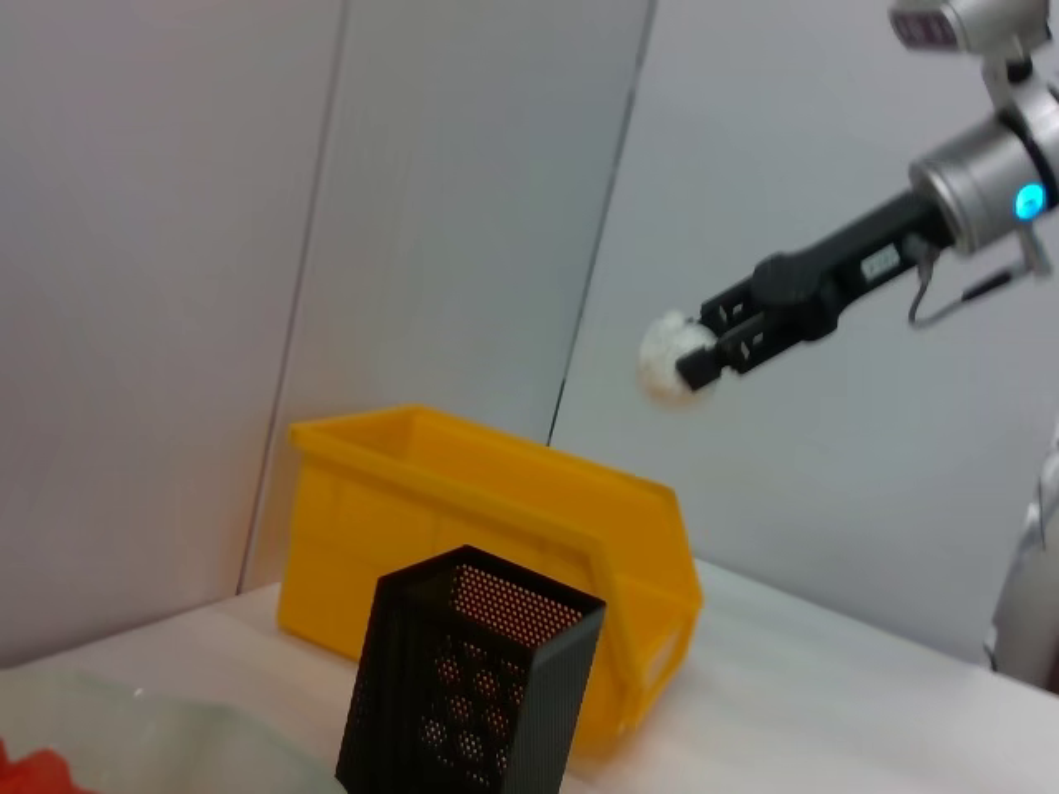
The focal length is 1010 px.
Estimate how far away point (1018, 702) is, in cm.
73.5
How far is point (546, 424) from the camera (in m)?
0.94
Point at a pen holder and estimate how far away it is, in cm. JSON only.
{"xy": [472, 679], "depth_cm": 37.5}
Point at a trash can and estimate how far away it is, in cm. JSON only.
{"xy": [480, 528], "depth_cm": 50.7}
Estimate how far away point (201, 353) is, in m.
0.52
